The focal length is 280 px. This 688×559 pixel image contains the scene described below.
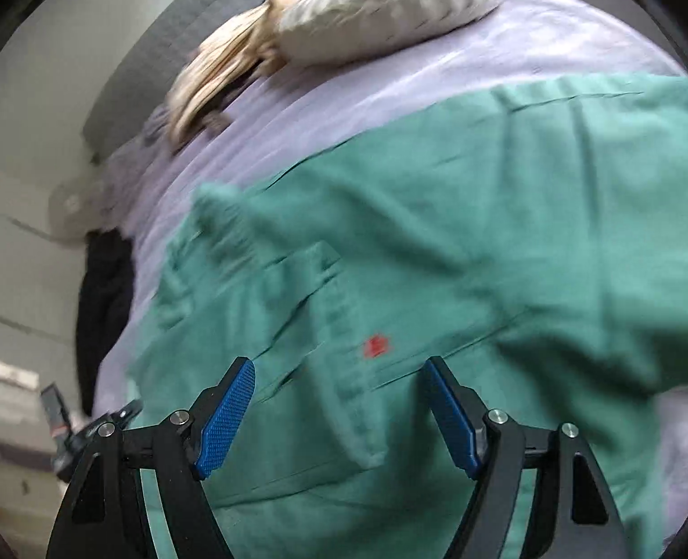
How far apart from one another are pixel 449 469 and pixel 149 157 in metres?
1.074

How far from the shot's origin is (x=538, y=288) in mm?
99

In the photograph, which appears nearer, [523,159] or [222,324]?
[523,159]

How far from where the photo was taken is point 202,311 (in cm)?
22.3

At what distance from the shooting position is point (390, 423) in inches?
4.68

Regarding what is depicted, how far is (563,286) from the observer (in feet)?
0.303

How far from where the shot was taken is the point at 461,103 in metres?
0.145

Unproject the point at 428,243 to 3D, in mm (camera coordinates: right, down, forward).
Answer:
(41, -18, 131)

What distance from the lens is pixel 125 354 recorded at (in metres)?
0.332

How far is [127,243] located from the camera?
1.530 feet

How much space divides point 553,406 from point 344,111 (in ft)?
0.890

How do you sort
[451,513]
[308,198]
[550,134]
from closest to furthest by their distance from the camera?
[451,513]
[550,134]
[308,198]

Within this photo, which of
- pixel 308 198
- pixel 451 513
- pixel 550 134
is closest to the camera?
pixel 451 513

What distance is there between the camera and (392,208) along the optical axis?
14.3cm

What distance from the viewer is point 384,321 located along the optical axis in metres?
0.136

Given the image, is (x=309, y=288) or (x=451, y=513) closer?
(x=451, y=513)

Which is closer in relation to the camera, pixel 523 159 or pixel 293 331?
pixel 523 159

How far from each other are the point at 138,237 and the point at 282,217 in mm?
494

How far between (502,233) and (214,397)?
0.139 metres

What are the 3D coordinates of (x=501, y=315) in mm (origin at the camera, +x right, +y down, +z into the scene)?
(68, 15, 105)

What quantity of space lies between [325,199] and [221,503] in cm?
24.8

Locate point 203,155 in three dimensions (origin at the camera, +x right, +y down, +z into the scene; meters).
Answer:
(-0.231, -0.209, 0.385)

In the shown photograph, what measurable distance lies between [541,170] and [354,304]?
0.417 feet
